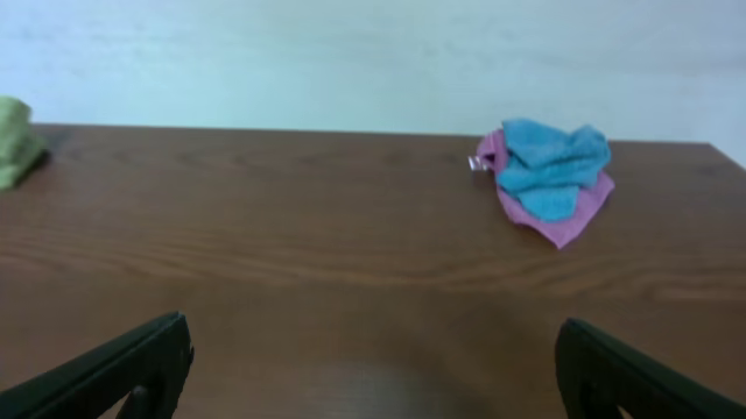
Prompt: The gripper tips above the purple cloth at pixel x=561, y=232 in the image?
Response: No.

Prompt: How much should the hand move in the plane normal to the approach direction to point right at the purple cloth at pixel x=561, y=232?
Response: Right by 23 cm, down by 15 cm.

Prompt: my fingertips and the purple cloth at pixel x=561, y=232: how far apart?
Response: 43 cm.

